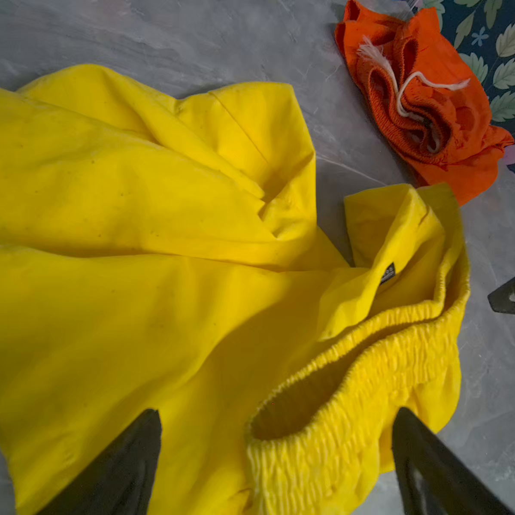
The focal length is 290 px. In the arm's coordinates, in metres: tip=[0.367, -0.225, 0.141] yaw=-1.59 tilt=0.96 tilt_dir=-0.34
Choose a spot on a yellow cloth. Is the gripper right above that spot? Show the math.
Yellow cloth: at (139, 277)
Spot straight below the gripper: (210, 415)
Offset right in the picture ≈ -0.052 m
Offset up in the picture ≈ 0.071 m
Picture right, in the arm's axes = (cos(yaw), sin(yaw)) = (cos(-1.59), sin(-1.59)) = (-0.019, -1.000)
Picture up, in the arm's axes = (-sin(yaw), cos(yaw)) = (1.000, -0.019)
Move = offset right * picture right + offset up * picture up = -0.052 * (-0.019, -1.000) + 0.071 * (1.000, -0.019) = (0.072, 0.051) m
New position = tip + move = (0.367, -0.225) + (0.072, 0.051) = (0.439, -0.174) m
Distance to move = sqrt(0.072^2 + 0.051^2) = 0.088 m
Lined up (within 0.02 m)? 0.088 >= 0.02, so no
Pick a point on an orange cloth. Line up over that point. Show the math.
Orange cloth: at (451, 125)
Spot straight below the gripper: (210, 415)
Offset right in the picture ≈ 0.263 m
Offset up in the picture ≈ 0.300 m
Picture right, in the arm's axes = (cos(yaw), sin(yaw)) = (cos(-1.59), sin(-1.59)) = (-0.019, -1.000)
Picture up, in the arm's axes = (-sin(yaw), cos(yaw)) = (1.000, -0.019)
Move = offset right * picture right + offset up * picture up = 0.263 * (-0.019, -1.000) + 0.300 * (1.000, -0.019) = (0.295, -0.269) m
New position = tip + move = (0.367, -0.225) + (0.295, -0.269) = (0.662, -0.494) m
Distance to move = sqrt(0.295^2 + (-0.269)^2) = 0.399 m
Lined up to begin with (within 0.02 m)? 0.399 >= 0.02, so no
